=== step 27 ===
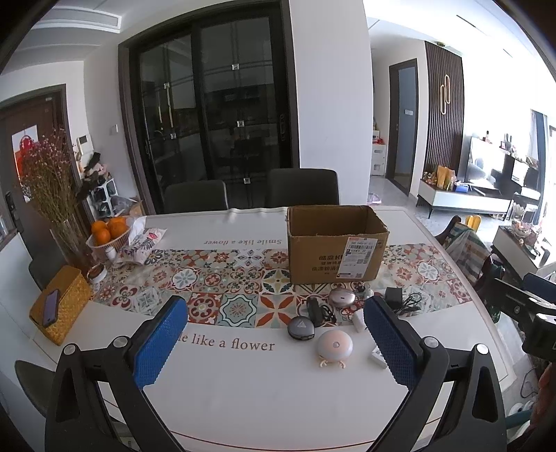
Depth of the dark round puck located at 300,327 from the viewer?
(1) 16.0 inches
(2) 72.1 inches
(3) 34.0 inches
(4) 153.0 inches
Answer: 1
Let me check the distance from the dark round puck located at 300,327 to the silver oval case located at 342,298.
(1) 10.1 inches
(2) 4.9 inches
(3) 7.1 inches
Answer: 2
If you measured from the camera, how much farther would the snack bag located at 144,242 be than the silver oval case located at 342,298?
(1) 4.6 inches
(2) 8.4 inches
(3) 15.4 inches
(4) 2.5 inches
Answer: 2
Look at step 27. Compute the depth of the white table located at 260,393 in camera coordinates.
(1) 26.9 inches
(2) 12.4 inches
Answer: 2
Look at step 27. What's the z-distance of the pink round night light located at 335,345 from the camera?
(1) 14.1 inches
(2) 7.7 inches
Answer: 1
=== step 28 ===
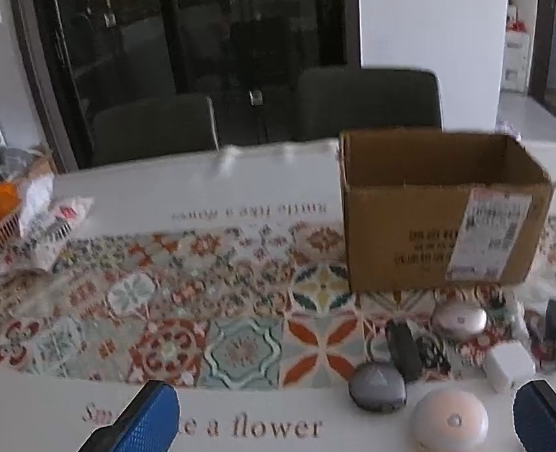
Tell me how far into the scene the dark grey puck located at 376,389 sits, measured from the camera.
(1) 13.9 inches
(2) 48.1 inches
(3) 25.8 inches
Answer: 1
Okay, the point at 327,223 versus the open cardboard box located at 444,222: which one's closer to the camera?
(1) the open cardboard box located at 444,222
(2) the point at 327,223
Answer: 1
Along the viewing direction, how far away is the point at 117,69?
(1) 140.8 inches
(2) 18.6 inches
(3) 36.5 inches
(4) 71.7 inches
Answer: 4
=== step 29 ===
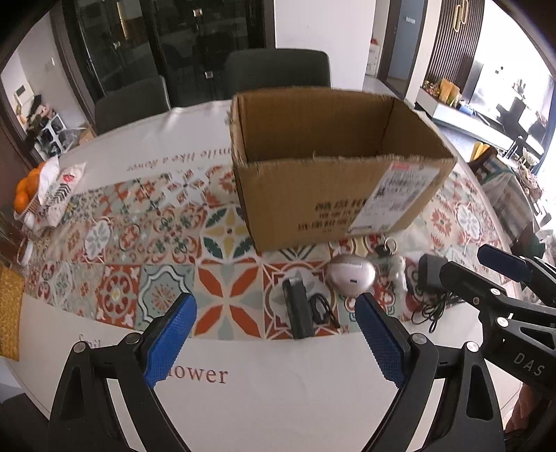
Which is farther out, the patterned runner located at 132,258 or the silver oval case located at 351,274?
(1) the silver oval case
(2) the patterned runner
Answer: 2
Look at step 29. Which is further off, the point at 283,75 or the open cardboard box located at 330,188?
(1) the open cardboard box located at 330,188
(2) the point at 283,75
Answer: 2
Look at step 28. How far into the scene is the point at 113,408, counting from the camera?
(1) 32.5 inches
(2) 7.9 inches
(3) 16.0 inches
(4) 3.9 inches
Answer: 3
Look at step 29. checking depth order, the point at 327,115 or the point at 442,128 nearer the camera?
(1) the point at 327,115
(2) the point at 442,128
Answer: 1
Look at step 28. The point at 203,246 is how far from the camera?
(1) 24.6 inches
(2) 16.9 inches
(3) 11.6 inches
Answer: 1
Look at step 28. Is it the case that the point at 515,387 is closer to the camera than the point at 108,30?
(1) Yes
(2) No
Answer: 1
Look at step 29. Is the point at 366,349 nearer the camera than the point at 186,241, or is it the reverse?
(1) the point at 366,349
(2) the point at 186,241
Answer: 1
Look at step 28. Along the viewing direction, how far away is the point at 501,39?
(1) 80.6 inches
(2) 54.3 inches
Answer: 2
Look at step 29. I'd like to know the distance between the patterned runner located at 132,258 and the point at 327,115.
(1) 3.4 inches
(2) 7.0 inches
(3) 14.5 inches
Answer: 3
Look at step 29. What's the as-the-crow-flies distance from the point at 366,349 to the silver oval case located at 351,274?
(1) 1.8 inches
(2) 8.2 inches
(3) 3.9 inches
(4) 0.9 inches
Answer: 3
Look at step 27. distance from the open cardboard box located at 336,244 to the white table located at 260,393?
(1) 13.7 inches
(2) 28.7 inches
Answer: 1
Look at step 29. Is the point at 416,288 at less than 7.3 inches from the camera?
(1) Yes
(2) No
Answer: 2
